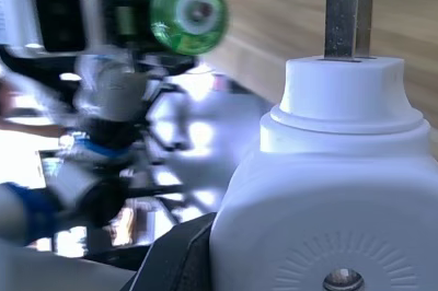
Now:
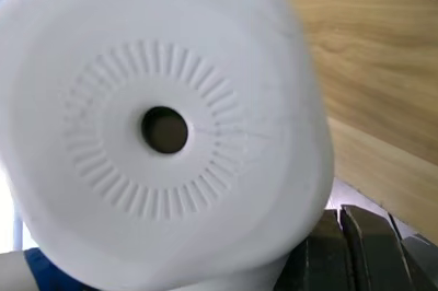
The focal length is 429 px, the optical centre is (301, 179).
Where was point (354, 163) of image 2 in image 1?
hidden
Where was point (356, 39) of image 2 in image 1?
out of view
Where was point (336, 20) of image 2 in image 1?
out of view
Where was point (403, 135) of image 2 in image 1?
hidden
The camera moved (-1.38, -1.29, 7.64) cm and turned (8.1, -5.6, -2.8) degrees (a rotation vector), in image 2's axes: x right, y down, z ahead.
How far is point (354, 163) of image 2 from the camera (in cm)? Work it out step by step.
Match in image 1: hidden, so can't triangulate
Depth by eye ≈ 40.7 cm
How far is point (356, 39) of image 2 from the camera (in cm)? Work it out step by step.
Match in image 1: out of view, so can't triangulate
Depth by eye ≈ 40.7 cm
